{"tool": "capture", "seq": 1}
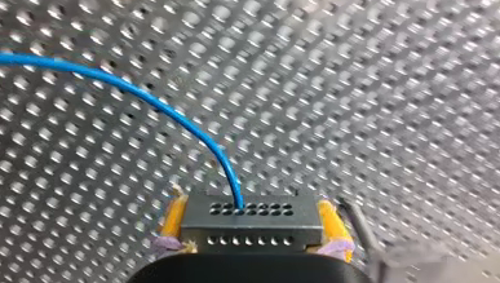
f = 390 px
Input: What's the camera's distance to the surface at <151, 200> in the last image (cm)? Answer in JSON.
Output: {"result_cm": 31.9}
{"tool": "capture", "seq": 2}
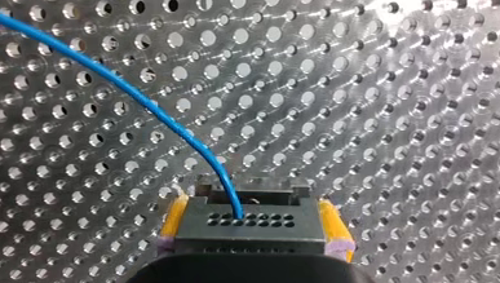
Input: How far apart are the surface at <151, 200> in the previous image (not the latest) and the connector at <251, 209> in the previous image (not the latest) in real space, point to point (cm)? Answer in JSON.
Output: {"result_cm": 21.9}
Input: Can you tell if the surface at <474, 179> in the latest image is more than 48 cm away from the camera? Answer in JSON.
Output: {"result": false}
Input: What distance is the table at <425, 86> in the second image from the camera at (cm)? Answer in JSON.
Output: {"result_cm": 24.7}
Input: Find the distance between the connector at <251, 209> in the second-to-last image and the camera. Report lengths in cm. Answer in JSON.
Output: {"result_cm": 11.7}
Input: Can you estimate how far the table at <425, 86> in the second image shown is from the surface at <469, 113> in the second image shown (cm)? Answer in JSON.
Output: {"result_cm": 3.5}
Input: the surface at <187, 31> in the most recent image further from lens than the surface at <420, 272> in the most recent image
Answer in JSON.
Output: {"result": false}
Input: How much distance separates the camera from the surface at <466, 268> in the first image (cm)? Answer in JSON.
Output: {"result_cm": 39.0}
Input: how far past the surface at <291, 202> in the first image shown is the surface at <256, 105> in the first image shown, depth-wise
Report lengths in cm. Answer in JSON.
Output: {"result_cm": 16.7}
